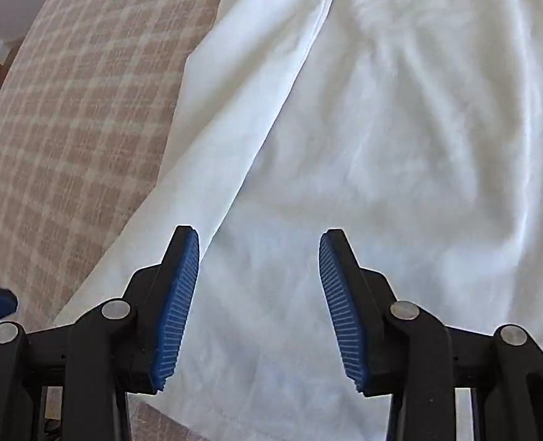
Q: How do the point at (180, 9) and the point at (347, 218) compare, which is closer to the camera?
A: The closer one is the point at (347, 218).
Q: Could you estimate how far the point at (72, 37) is from the camera?
A: I'd estimate 33.3cm.
Q: how far is the point at (347, 218) from the point at (180, 9) in real life
A: It's about 21.3cm.
Q: depth from camera for the point at (356, 5)
A: The depth is 18.1cm.
Q: How far is the point at (345, 403) from where the picture was taken?
A: 14.7cm or so.
